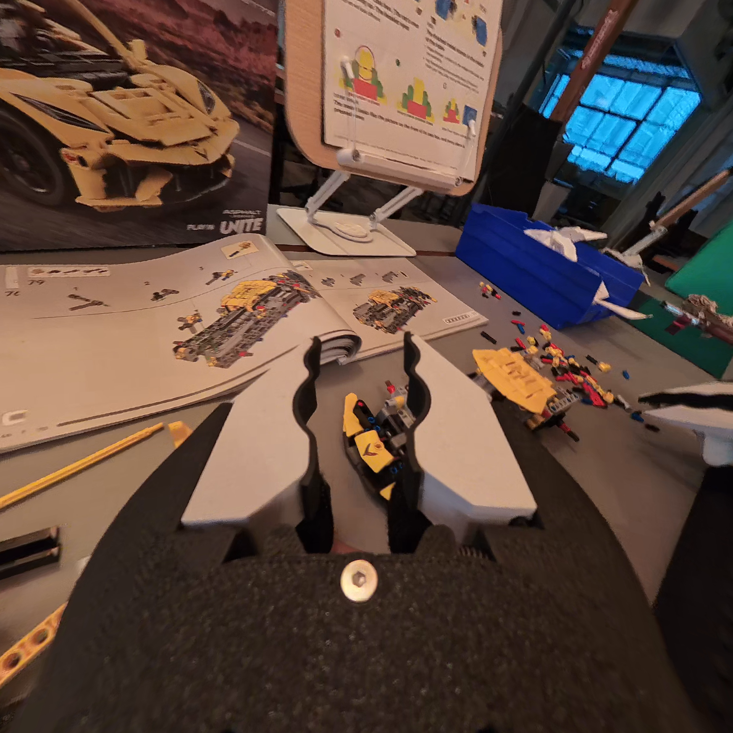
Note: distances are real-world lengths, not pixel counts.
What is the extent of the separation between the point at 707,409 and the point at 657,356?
1.236ft

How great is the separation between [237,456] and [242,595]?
0.109 ft

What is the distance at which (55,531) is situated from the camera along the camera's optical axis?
0.471 feet

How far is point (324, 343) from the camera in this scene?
0.262 metres

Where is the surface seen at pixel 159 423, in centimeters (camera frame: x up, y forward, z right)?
(-3.7, 19.7, -13.3)

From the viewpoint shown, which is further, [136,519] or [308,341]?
[308,341]

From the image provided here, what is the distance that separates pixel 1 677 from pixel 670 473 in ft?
1.638

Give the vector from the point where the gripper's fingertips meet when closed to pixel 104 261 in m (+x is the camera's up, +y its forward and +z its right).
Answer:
(0.088, 0.147, -0.255)

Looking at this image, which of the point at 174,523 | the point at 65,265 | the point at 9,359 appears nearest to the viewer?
the point at 174,523

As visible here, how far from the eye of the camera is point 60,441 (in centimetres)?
17.6

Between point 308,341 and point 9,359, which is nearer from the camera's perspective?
point 308,341

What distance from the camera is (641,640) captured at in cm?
4.7

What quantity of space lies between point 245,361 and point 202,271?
129mm

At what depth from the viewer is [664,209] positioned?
497.0 centimetres

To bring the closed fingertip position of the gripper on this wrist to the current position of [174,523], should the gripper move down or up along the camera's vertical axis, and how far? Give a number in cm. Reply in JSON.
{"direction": "down", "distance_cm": 4.6}

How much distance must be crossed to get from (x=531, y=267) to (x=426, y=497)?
0.565 metres

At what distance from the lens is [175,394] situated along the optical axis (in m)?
0.216

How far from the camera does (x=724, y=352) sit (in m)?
0.736

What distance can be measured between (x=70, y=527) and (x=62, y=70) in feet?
1.046

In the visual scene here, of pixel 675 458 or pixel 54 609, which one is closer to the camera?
pixel 54 609

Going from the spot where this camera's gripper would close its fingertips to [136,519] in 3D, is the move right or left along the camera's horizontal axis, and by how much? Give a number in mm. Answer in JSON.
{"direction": "left", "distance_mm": 47}

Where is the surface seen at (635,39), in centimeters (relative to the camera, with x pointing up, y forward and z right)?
(419.7, 394.8, 345.3)

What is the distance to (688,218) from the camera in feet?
10.682

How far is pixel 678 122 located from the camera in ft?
15.781

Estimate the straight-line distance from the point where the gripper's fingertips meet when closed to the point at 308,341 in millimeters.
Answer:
36

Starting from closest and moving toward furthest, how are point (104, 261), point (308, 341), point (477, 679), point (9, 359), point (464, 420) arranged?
point (477, 679) < point (464, 420) < point (308, 341) < point (9, 359) < point (104, 261)

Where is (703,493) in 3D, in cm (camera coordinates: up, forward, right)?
(-12.5, 30.3, 33.2)
